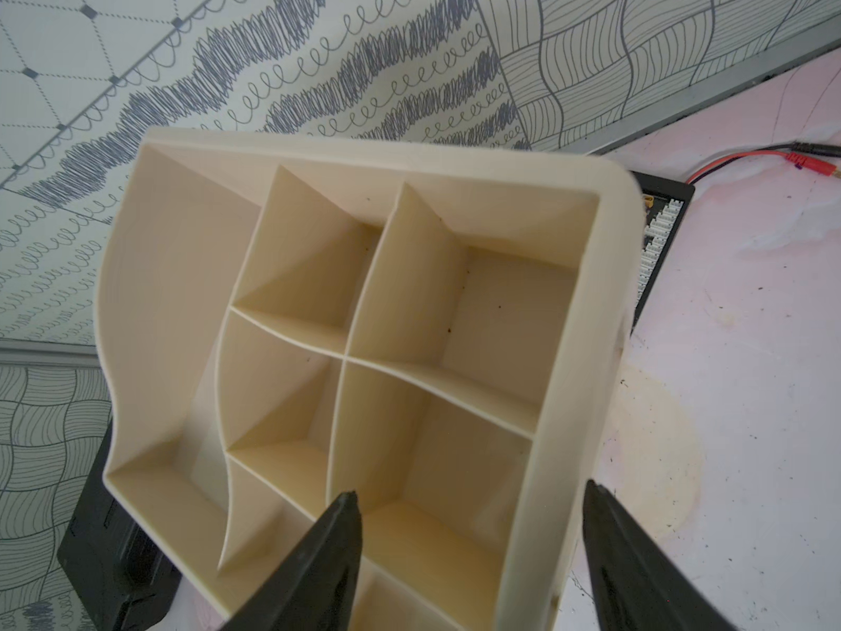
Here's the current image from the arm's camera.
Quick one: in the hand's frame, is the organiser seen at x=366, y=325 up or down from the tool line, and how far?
The gripper should go 4.0 cm up.
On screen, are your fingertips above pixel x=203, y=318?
No.
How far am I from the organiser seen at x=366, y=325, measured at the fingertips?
About 5.5 cm from the organiser seen at x=366, y=325.
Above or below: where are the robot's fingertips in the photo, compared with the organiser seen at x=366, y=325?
The robot's fingertips appear below the organiser seen at x=366, y=325 in the photo.
